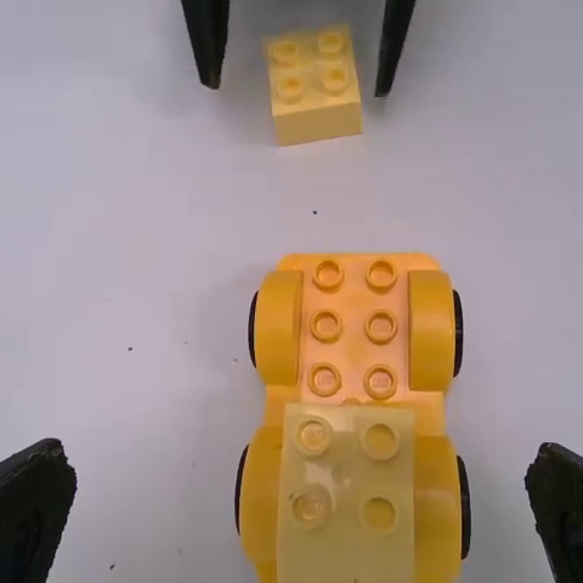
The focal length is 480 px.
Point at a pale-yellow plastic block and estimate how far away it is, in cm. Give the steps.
Position in the image: (313, 78)
Edge pixels: (305, 33), (321, 139)
Apparent span = √((321 - 305)² + (139 - 33)²) = 107 px
Physical span ≈ 4.1 cm
Depth = focal length × physical span / apparent span = 480 × 4.1 / 107 = 18.4 cm
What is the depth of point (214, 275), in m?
0.178
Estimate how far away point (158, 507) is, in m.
0.156
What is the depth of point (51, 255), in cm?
19.2
